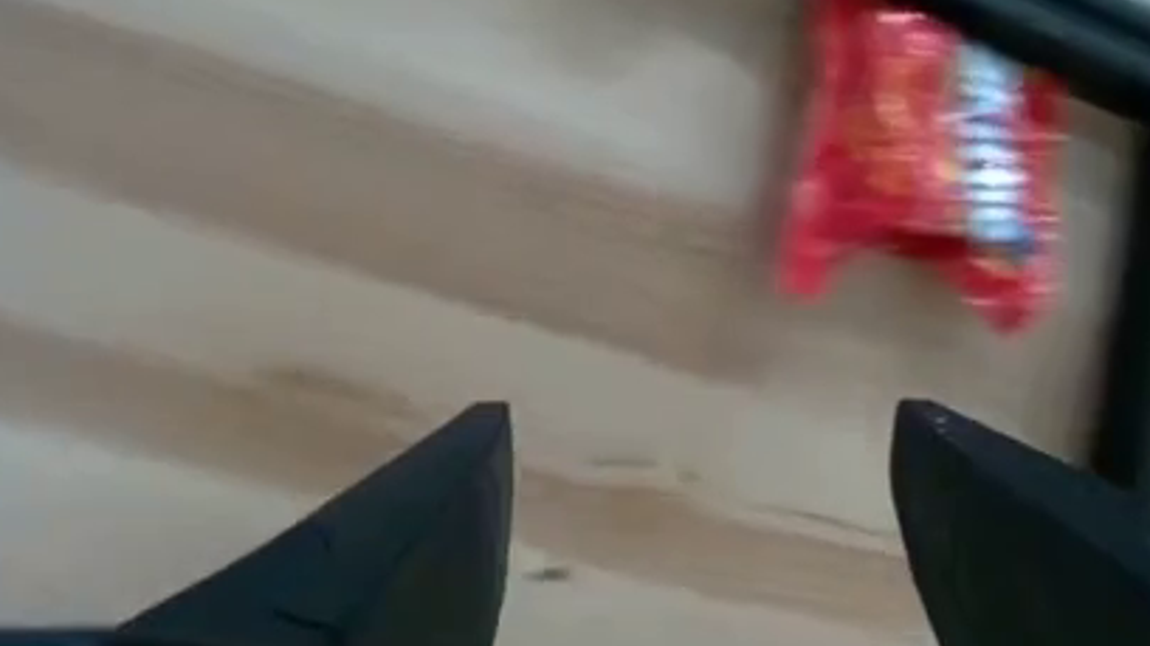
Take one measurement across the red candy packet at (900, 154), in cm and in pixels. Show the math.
Physical size ≈ 6.0 cm
Edge pixels: (805, 142), (1054, 175)
Size in pixels = √((1054 - 805)² + (175 - 142)²) = 251 px
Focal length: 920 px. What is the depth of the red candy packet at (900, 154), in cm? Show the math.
Distance = focal length × physical size / size in pixels = 920 × 6.0 / 251 = 22.0 cm
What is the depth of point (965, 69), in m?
0.21
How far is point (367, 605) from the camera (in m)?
0.06
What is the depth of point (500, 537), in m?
0.10
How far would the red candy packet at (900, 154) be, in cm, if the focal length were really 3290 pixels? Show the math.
Distance = focal length × physical size / size in pixels = 3290 × 6.0 / 251 = 78.6 cm
